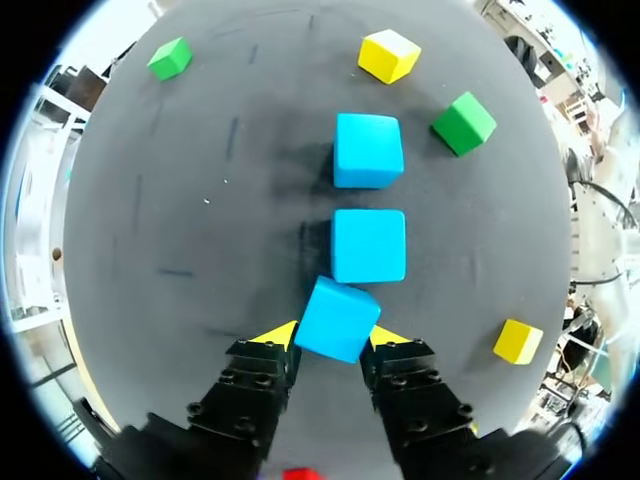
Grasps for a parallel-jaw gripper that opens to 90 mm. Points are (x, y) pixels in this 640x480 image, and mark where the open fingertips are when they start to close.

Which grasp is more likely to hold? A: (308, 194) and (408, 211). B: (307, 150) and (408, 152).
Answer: B

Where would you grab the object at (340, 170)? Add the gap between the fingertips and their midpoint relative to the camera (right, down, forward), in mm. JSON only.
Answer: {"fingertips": [[313, 158], [405, 163]], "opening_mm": 52, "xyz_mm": [17, -46, 107]}

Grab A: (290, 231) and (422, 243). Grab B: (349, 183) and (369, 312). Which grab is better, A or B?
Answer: A

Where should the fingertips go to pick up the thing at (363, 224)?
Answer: [[310, 246], [407, 245]]

